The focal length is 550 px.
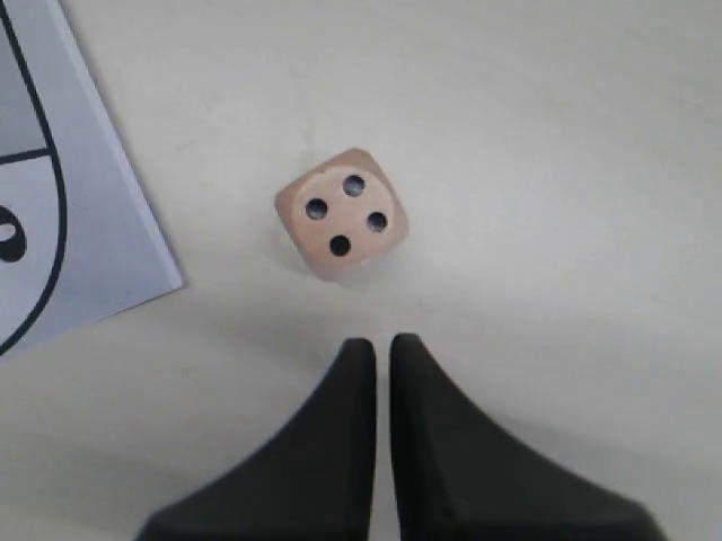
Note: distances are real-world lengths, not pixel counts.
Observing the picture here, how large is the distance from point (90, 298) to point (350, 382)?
0.354 feet

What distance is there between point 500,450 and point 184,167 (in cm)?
13.0

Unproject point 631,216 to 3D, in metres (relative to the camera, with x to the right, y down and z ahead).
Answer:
(0.085, -0.010, 0.176)

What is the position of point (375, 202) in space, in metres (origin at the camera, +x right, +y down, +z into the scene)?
(0.004, -0.012, 0.143)

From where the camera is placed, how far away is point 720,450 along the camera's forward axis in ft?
0.589

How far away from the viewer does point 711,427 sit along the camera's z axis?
0.588 ft

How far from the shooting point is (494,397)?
176 millimetres

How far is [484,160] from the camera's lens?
0.173 meters

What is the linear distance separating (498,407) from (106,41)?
0.163m

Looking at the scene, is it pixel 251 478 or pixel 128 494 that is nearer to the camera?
pixel 251 478

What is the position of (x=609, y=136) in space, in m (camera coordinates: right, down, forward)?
(0.078, -0.035, 0.175)

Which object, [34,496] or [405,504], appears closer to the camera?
[405,504]

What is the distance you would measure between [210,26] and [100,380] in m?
0.111

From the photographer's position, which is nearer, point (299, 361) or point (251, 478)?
point (251, 478)

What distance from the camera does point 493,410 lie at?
17.6 centimetres

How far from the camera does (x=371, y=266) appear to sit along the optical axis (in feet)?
0.565

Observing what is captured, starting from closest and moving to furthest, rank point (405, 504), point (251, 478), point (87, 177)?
point (251, 478) → point (405, 504) → point (87, 177)

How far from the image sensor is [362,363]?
0.333 ft

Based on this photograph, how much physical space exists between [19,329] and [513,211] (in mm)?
154

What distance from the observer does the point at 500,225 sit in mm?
174

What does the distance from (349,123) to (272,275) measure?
5.2 cm

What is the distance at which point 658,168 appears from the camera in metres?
0.176

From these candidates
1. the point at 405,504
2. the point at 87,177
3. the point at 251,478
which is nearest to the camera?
the point at 251,478
